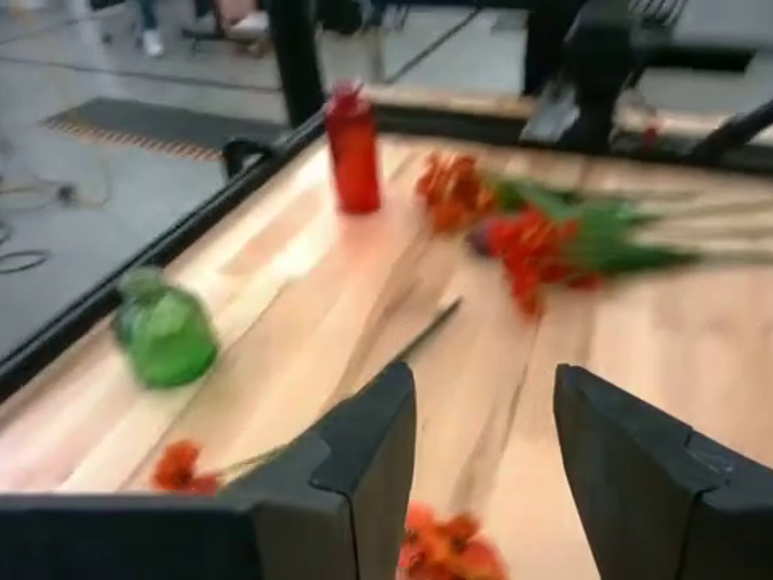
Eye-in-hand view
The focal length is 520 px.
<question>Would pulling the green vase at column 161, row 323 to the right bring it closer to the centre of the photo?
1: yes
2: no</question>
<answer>1</answer>
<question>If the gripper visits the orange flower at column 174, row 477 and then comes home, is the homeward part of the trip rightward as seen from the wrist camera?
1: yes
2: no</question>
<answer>1</answer>
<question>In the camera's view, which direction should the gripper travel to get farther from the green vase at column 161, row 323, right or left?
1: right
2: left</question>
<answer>1</answer>
